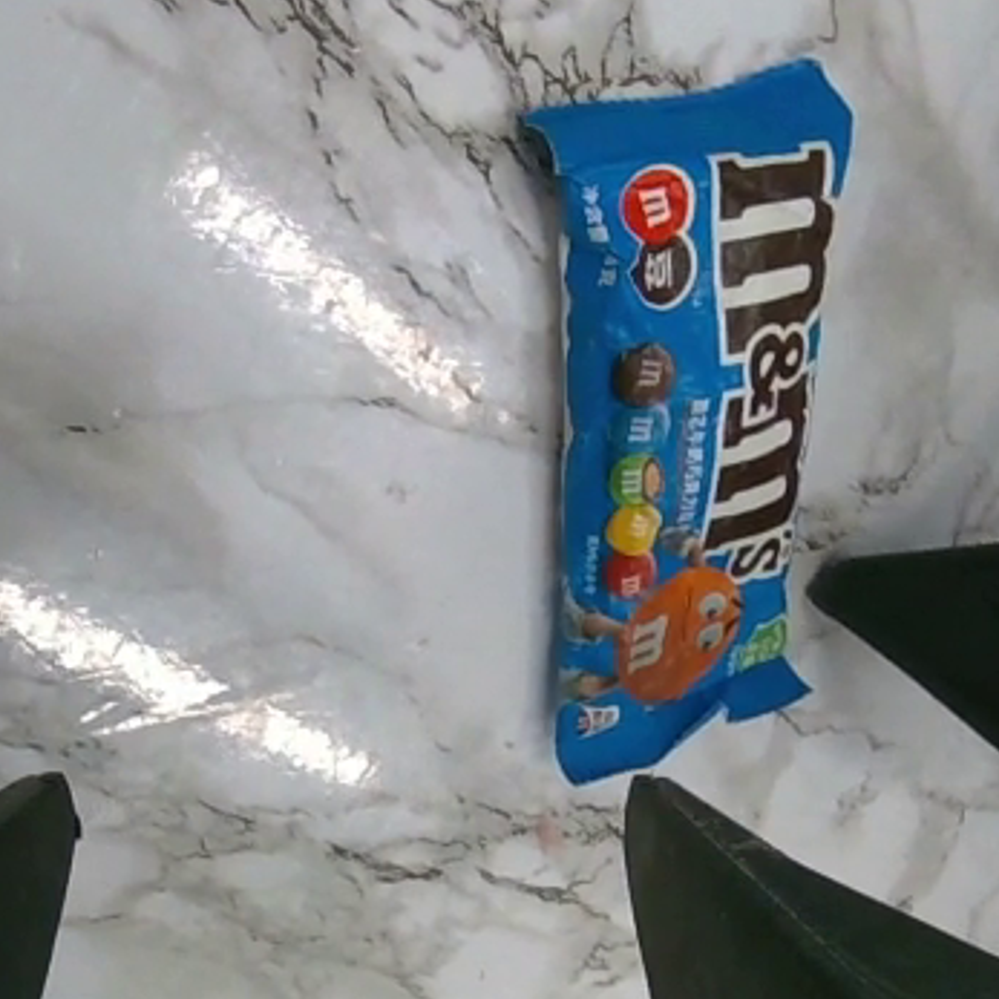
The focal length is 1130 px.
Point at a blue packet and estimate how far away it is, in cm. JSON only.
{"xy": [701, 200], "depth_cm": 19.0}
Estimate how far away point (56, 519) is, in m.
0.181
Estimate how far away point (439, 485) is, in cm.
21.1
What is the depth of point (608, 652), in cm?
22.8
